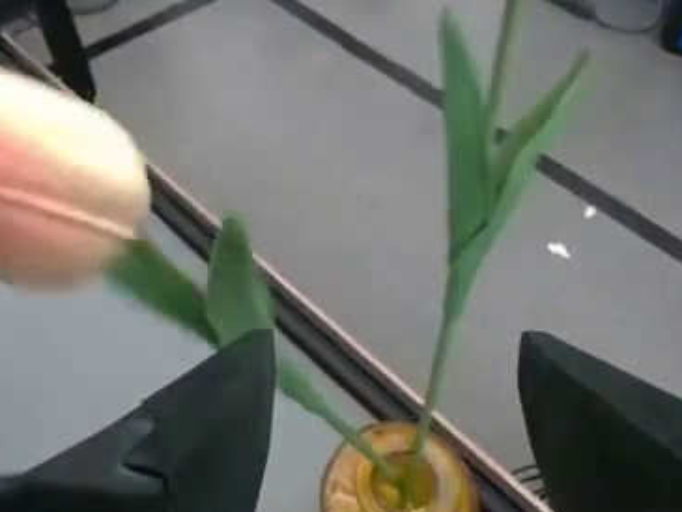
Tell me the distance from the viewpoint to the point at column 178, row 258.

16.7 in

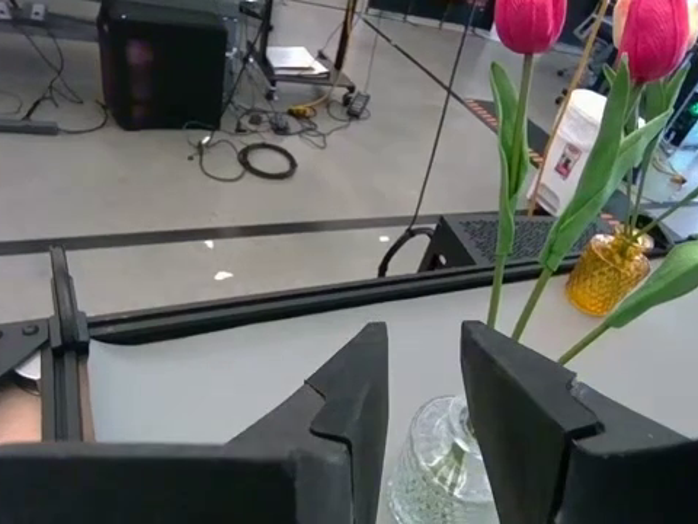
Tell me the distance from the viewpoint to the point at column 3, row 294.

54.8 in

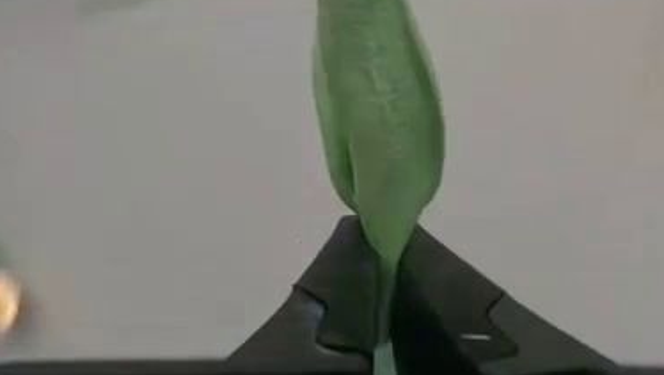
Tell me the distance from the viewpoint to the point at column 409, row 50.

3.4 in

